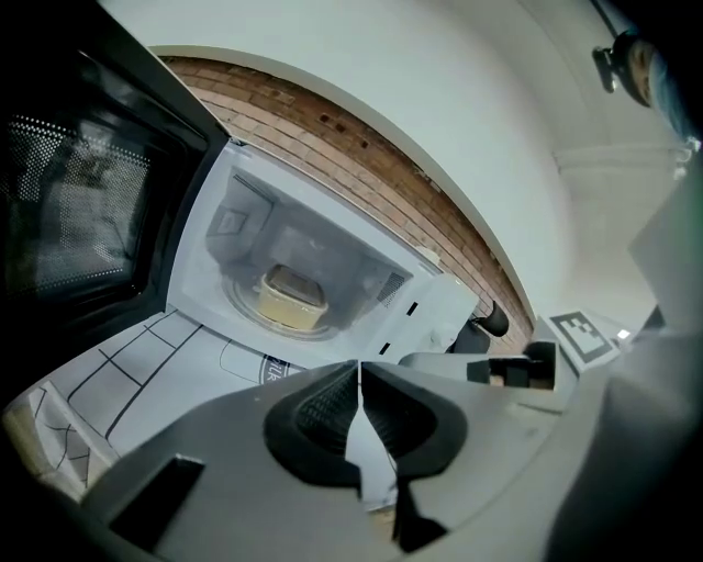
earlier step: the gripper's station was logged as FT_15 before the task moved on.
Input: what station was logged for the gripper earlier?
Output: FT_15
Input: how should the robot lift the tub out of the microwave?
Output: grip it gently by the sides and keep it level so nothing inside spills.
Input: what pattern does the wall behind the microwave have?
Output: it has a brick pattern in brownish-orange tones.
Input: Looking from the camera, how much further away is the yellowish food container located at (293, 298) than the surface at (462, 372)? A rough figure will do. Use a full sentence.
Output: From the camera, the yellowish food container located at (293, 298) is more distant than the surface at (462, 372) by 14 cm.
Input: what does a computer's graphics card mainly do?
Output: renders images for the display
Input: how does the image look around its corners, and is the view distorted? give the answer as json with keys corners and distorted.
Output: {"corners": "dark", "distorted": true}
